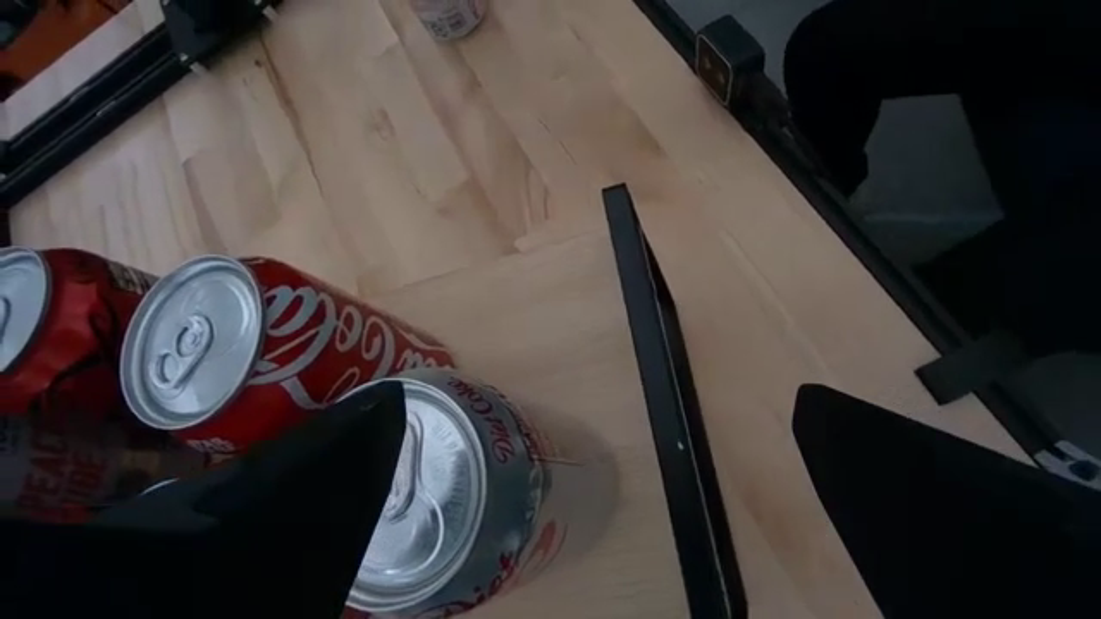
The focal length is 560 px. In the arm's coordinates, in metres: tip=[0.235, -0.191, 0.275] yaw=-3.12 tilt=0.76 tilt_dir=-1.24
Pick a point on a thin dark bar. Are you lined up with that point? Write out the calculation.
Thin dark bar: at (709, 573)
Going straight down, the gripper lands at: (661, 464)
Offset right in the picture ≈ 0.014 m
Offset up in the picture ≈ -0.036 m
Picture right, in the arm's axes = (cos(yaw), sin(yaw)) = (cos(-3.12), sin(-3.12)) = (-1.000, -0.022)
Picture up, in the arm's axes = (-sin(yaw), cos(yaw)) = (0.022, -1.000)
Move = offset right * picture right + offset up * picture up = 0.014 * (-1.000, -0.022) + (-0.036) * (0.022, -1.000) = (-0.015, 0.036) m
New position = tip + move = (0.235, -0.191) + (-0.015, 0.036) = (0.220, -0.155) m
Distance to move = sqrt((-0.015)^2 + 0.036^2) = 0.039 m
Lined up (within 0.02 m)? 0.039 >= 0.02, so no
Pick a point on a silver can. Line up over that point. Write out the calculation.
Silver can: at (468, 539)
Going straight down, the gripper lands at: (661, 464)
Offset right in the picture ≈ -0.035 m
Offset up in the picture ≈ -0.024 m
Picture right, in the arm's axes = (cos(yaw), sin(yaw)) = (cos(-3.12), sin(-3.12)) = (-1.000, -0.022)
Picture up, in the arm's axes = (-sin(yaw), cos(yaw)) = (0.022, -1.000)
Move = offset right * picture right + offset up * picture up = -0.035 * (-1.000, -0.022) + (-0.024) * (0.022, -1.000) = (0.034, 0.025) m
New position = tip + move = (0.235, -0.191) + (0.034, 0.025) = (0.269, -0.166) m
Distance to move = sqrt(0.034^2 + 0.025^2) = 0.042 m
Lined up already (within 0.02 m)? 0.042 >= 0.02, so no
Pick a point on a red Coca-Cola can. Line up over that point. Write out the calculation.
Red Coca-Cola can: at (71, 293)
Going straight down, the gripper lands at: (661, 464)
Offset right in the picture ≈ -0.199 m
Offset up in the picture ≈ 0.057 m
Picture right, in the arm's axes = (cos(yaw), sin(yaw)) = (cos(-3.12), sin(-3.12)) = (-1.000, -0.022)
Picture up, in the arm's axes = (-sin(yaw), cos(yaw)) = (0.022, -1.000)
Move = offset right * picture right + offset up * picture up = -0.199 * (-1.000, -0.022) + 0.057 * (0.022, -1.000) = (0.200, -0.053) m
New position = tip + move = (0.235, -0.191) + (0.200, -0.053) = (0.435, -0.244) m
Distance to move = sqrt(0.200^2 + (-0.053)^2) = 0.207 m
Lined up already (within 0.02 m)? 0.207 >= 0.02, so no
